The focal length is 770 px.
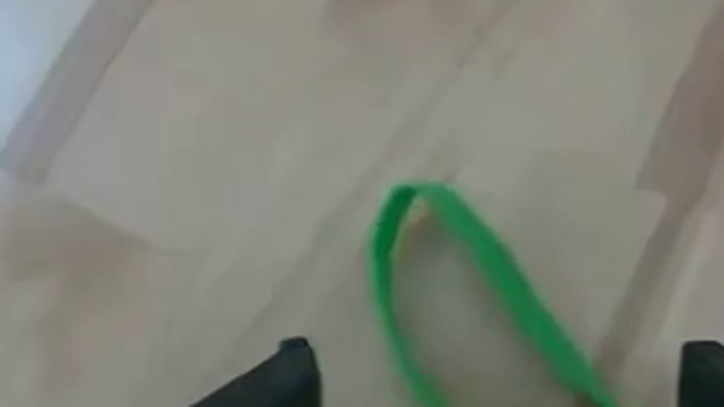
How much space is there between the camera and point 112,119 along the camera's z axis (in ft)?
0.484

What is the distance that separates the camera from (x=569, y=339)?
0.119 m

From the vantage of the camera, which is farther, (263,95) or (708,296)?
(263,95)

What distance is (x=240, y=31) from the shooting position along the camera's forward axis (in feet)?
0.484

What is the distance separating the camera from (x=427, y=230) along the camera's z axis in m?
0.129

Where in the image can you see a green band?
[512,375]

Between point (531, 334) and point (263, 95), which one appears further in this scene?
point (263, 95)

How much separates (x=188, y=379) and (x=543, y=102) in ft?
0.251

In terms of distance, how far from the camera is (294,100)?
14.1 cm

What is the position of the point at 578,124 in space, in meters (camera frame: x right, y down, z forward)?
(0.037, -0.014, 0.129)

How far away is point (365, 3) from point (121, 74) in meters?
0.048

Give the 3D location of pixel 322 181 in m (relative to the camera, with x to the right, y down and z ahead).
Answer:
(-0.006, -0.004, 0.136)

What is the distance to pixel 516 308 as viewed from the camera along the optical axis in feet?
0.400

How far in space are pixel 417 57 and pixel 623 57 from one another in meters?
0.036

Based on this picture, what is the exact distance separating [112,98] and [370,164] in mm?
52

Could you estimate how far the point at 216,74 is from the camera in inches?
5.74

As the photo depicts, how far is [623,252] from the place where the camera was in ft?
0.398
